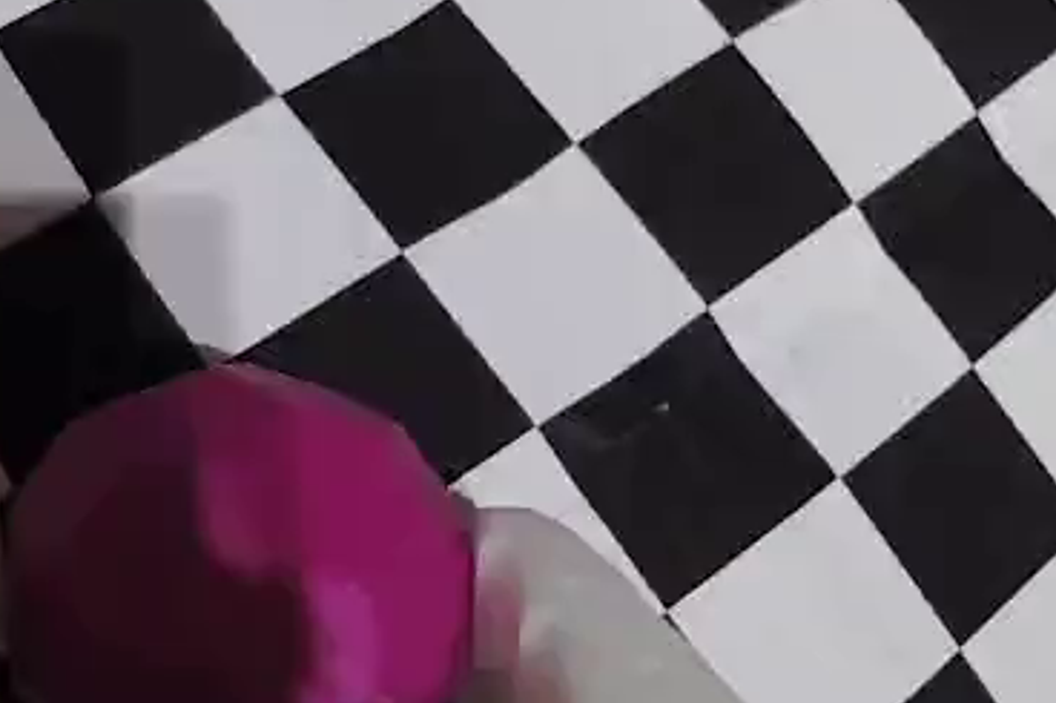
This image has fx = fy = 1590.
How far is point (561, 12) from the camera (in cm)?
15.3
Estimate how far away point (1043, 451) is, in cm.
13.7
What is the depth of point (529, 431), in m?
0.136
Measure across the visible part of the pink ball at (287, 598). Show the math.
True size ≈ 3.5 cm
Opposite edges: (7, 598), (469, 598)
Size in the image = 469 - 7 = 462 px
